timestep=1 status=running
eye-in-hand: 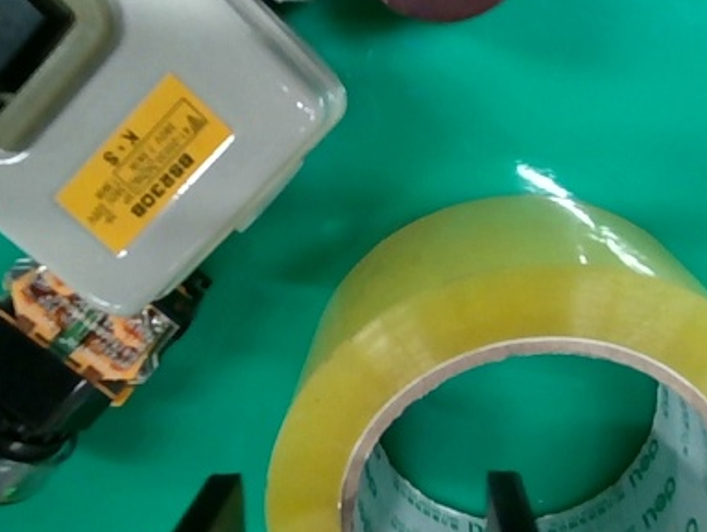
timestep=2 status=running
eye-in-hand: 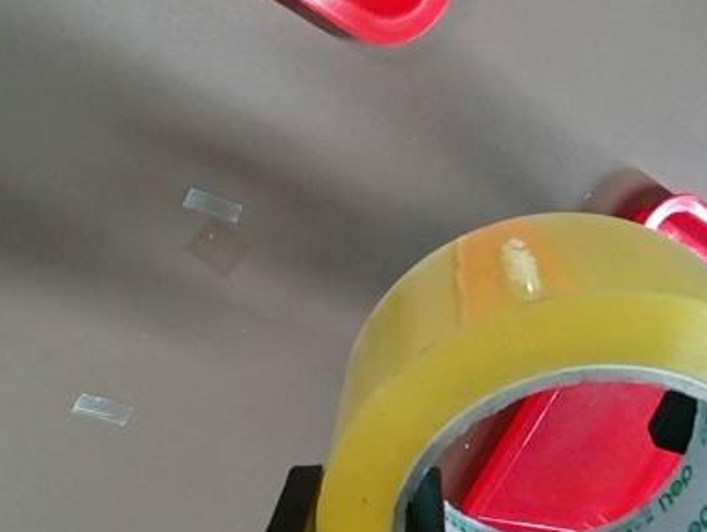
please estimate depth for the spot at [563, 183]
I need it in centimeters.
Its depth is about 49.3 centimetres.
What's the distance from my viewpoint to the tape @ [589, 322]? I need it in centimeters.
Roughly 12.2 centimetres from the viewpoint.
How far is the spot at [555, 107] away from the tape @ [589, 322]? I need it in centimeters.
Somewhere around 37.1 centimetres.
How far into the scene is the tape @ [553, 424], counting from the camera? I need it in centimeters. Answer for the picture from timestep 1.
Maybe 19.1 centimetres.
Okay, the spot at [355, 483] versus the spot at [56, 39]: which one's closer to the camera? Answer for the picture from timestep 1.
The spot at [56, 39] is closer.
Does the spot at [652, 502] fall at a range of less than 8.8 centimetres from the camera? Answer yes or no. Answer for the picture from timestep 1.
no
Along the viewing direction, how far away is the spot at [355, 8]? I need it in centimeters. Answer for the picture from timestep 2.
It's 35.6 centimetres away.
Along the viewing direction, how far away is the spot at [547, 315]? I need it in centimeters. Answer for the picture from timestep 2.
It's roughly 12.2 centimetres from the lens.
